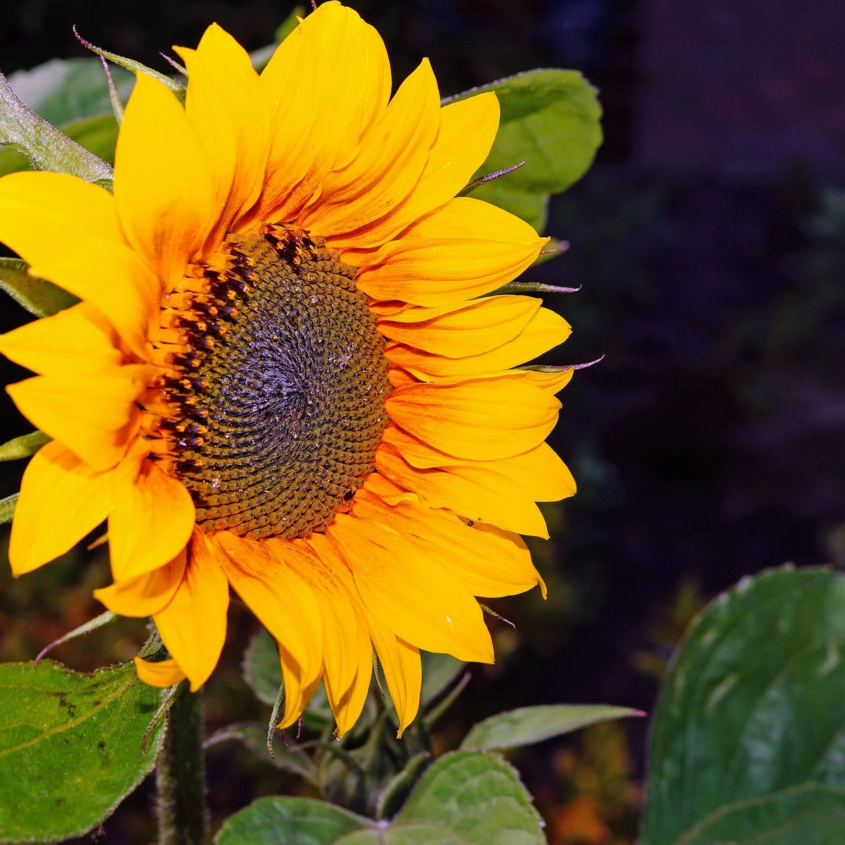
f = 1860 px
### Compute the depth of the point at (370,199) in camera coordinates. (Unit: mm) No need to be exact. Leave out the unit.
404

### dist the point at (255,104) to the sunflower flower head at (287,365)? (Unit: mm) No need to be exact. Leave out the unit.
63

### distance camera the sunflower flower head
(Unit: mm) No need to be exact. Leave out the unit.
410

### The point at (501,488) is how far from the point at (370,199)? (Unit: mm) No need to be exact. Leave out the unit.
69

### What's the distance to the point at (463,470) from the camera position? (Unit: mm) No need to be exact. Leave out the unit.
411

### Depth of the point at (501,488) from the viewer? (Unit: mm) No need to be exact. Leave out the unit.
405

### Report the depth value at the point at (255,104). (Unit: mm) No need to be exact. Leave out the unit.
375

